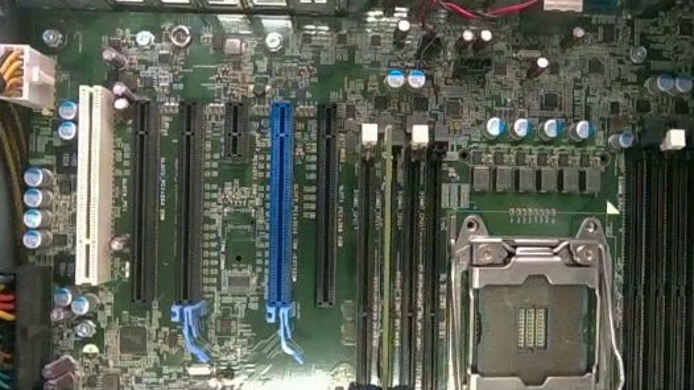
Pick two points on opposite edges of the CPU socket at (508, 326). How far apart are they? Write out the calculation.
Real size ≈ 7.8 cm
Opposite edges: (449, 326), (615, 326)
Size in the image = 615 - 449 = 166 px
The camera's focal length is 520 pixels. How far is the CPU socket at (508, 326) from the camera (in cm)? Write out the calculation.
Distance = focal length * real size / size in the image = 520 * 7.8 / 166 = 24.4 cm
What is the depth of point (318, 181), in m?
0.234
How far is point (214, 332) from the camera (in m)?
0.237
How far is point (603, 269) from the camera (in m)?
0.239
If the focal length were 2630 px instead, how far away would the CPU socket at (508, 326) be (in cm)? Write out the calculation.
Distance = focal length * real size / size in the image = 2630 * 7.8 / 166 = 123.6 cm
